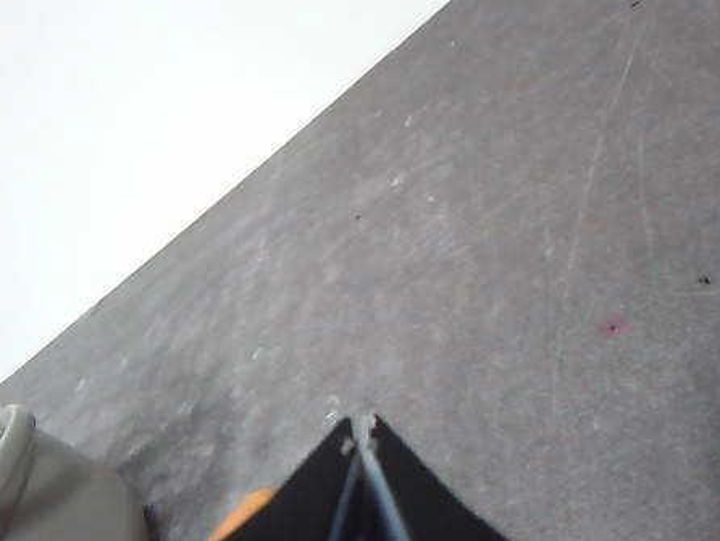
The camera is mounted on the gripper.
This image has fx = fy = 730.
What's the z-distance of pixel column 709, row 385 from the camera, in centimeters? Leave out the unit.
23.9
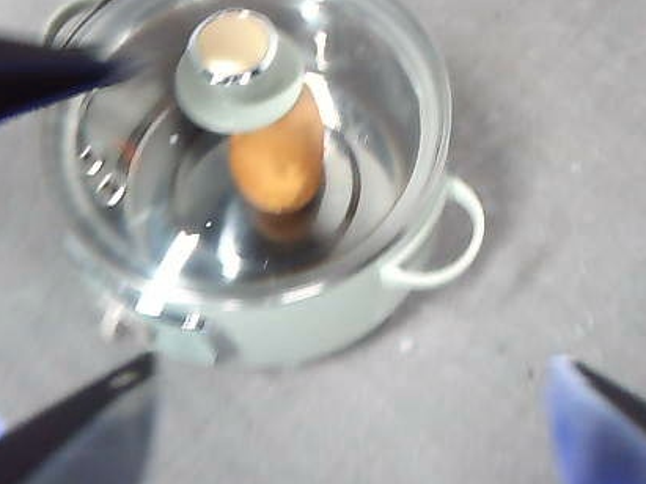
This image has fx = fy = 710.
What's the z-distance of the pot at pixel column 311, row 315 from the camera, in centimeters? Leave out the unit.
39.7
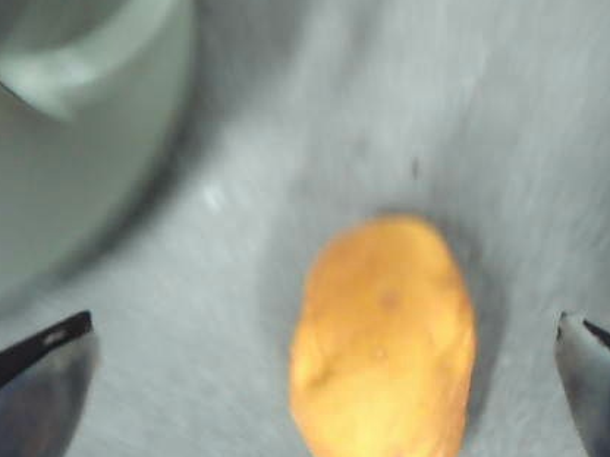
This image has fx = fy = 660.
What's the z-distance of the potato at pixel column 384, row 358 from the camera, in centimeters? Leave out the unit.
20.3
